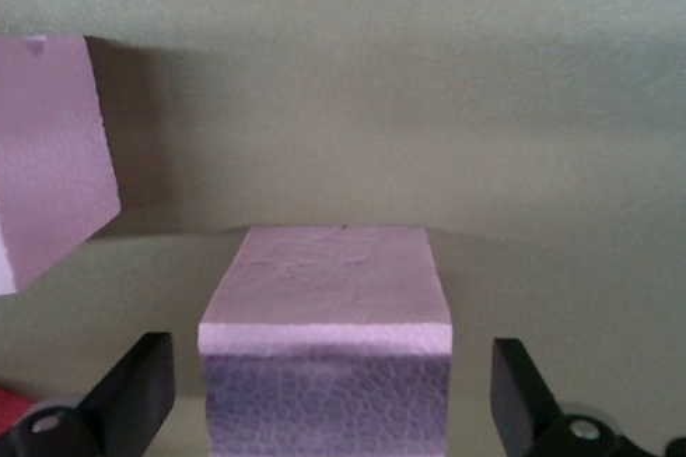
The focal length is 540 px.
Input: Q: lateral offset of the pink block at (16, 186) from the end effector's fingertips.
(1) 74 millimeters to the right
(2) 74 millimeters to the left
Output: (2) 74 millimeters to the left
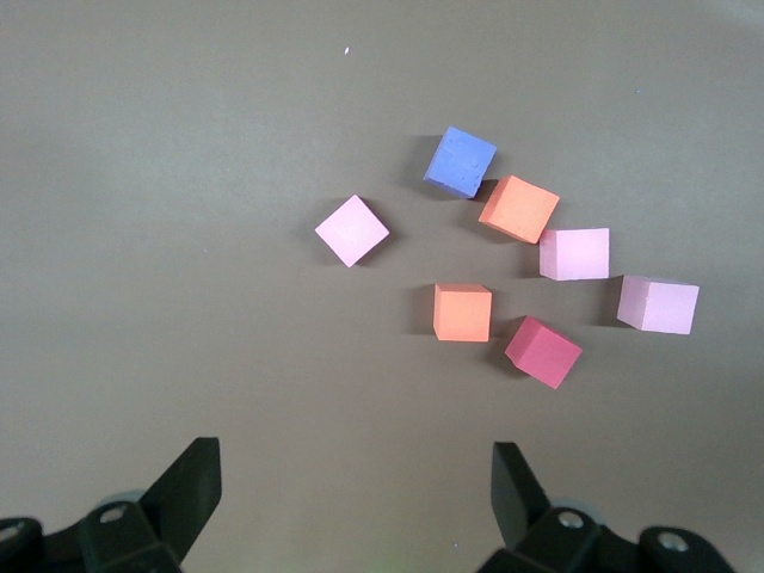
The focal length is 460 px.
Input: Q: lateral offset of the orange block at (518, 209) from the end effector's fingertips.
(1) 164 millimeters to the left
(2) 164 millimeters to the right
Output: (2) 164 millimeters to the right
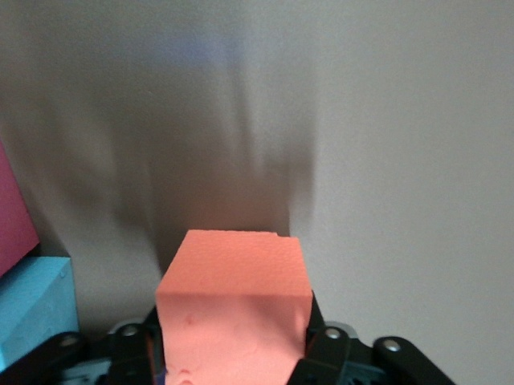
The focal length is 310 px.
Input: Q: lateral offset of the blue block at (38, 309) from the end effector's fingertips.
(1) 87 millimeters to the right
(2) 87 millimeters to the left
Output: (2) 87 millimeters to the left
